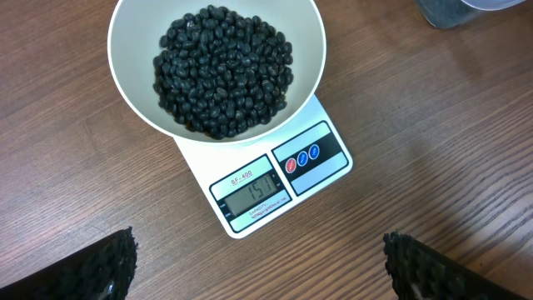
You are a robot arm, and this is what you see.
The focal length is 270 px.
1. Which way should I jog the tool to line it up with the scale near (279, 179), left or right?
right
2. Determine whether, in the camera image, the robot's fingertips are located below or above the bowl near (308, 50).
below
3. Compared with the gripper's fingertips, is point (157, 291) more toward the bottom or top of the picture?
bottom
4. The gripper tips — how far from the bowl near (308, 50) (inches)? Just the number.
7.6
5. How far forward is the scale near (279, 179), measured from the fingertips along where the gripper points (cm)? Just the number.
16.6
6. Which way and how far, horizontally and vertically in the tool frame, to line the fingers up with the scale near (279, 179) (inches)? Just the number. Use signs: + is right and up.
0.5, -3.0
